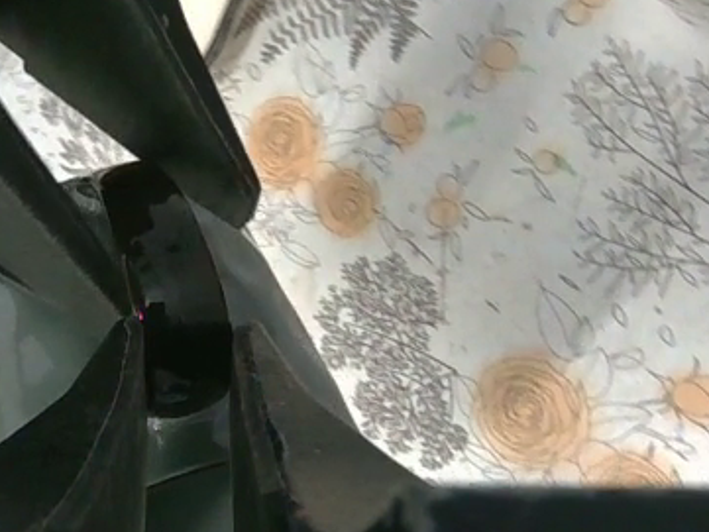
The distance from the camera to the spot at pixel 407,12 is 0.335 m.
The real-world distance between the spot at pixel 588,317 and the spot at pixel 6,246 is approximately 0.215 m.
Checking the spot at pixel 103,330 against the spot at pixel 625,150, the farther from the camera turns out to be the spot at pixel 625,150.
